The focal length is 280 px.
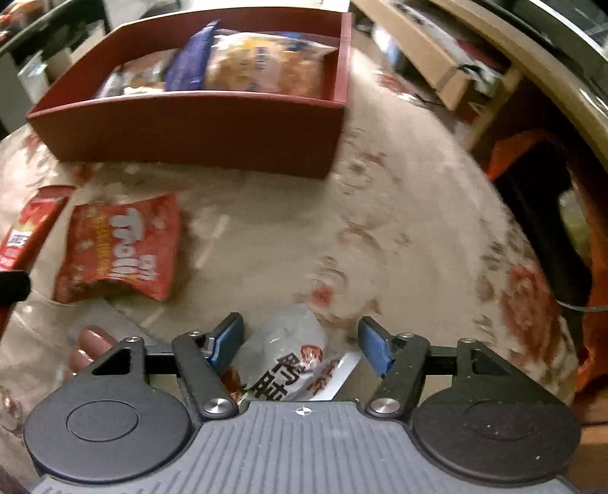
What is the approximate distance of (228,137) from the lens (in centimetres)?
16.5

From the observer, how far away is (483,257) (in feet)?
0.60

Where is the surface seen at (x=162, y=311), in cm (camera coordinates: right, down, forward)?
(-8.6, 3.3, 15.6)

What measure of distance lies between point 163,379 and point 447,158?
26.9 cm

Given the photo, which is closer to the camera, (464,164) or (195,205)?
(195,205)

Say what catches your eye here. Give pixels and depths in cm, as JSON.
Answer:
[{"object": "pale packet", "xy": [292, 353], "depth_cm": 12.1}]

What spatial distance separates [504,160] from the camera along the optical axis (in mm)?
276

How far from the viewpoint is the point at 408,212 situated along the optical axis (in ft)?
0.63

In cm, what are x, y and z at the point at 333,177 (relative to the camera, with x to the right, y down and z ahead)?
(2.1, -5.8, 20.0)

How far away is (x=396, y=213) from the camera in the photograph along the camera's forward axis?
0.631 feet

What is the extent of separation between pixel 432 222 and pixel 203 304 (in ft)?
0.55

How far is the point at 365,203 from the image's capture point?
19.4cm

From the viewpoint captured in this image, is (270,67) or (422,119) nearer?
(270,67)

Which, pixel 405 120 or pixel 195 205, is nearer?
pixel 195 205

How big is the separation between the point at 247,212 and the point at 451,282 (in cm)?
14.7

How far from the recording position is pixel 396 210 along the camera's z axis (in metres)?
0.19

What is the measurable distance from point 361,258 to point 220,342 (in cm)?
10.8

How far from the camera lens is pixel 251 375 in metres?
0.12
